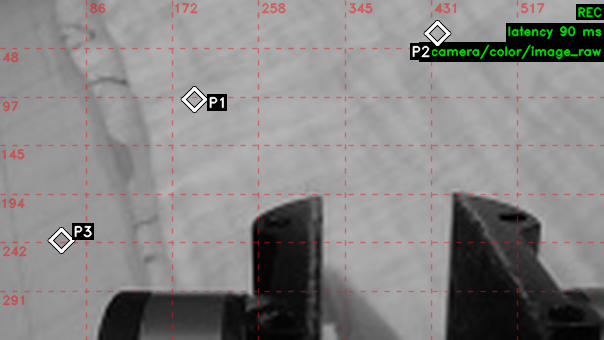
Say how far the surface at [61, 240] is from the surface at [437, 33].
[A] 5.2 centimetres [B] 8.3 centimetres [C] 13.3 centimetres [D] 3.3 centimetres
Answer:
C
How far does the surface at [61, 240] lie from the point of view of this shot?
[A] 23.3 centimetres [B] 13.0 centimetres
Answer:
A
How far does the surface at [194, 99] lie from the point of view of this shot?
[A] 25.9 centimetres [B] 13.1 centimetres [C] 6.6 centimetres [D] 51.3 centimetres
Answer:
A
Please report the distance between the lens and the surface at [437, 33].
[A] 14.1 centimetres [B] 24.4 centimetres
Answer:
B
